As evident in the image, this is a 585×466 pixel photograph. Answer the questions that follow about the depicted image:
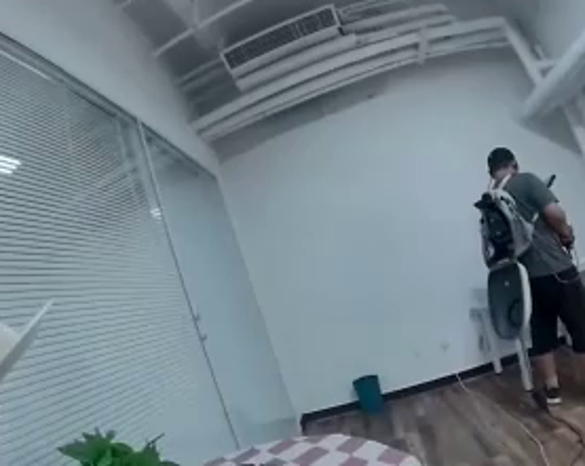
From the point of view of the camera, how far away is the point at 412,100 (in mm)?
2880

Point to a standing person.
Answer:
(539, 277)

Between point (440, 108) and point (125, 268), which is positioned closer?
point (125, 268)

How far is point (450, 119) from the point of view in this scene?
277.9 centimetres

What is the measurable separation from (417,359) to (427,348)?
0.412ft

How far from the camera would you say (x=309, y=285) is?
2.686 meters

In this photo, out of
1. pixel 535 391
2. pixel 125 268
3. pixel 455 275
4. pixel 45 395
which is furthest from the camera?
pixel 455 275

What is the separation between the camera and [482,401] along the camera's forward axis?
6.021 feet

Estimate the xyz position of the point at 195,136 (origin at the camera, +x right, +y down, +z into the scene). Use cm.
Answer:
(-80.1, -84.1, 266.3)

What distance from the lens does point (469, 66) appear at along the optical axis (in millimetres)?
2839

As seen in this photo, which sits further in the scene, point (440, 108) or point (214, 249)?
point (440, 108)

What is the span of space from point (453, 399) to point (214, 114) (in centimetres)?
293.9

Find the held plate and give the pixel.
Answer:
[1,348]

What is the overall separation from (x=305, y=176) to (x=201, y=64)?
1.365 meters

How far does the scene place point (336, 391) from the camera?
8.133ft

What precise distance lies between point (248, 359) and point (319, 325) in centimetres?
85.9

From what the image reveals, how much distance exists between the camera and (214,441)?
117.1 cm

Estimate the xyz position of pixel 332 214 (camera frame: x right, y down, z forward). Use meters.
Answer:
(0.344, -0.168, 2.787)

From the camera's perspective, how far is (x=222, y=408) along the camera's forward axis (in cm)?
136.9
